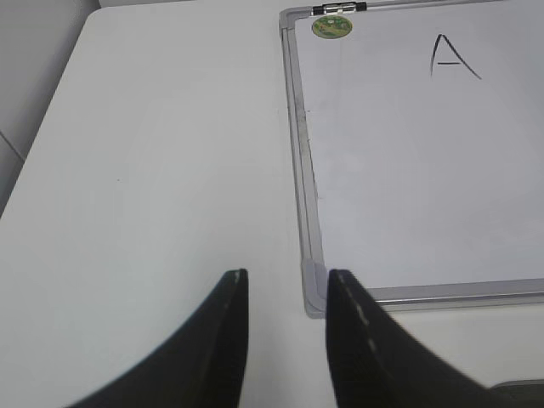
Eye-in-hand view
> Looking at this photo, is pixel (73, 381) or the white table at pixel (152, 170) farther from where the picture was taken?
The white table at pixel (152, 170)
> does the camera sit more than 0.2 metres from pixel (438, 46)
Yes
> Distance, pixel (257, 274) to the white table at pixel (152, 170) (m)?
About 0.172 metres
> distance camera pixel (540, 173)
[m]
About 0.411 metres
> What distance is pixel (318, 190) from the camera at (m)?
About 0.418 metres
